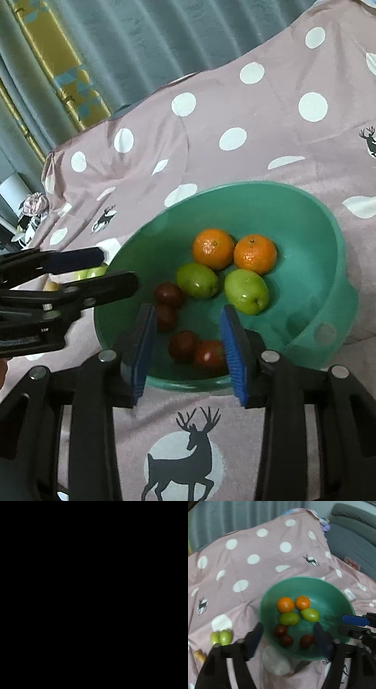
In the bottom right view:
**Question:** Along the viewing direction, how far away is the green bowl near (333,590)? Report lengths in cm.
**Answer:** 21.0 cm

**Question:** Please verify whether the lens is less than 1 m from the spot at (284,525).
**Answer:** yes

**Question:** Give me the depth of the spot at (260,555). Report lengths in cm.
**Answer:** 46.2 cm

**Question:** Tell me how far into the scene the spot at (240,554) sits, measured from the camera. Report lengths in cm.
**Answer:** 43.0 cm

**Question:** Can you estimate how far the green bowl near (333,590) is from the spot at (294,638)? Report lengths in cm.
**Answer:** 16.0 cm

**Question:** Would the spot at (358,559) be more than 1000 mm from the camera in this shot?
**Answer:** no

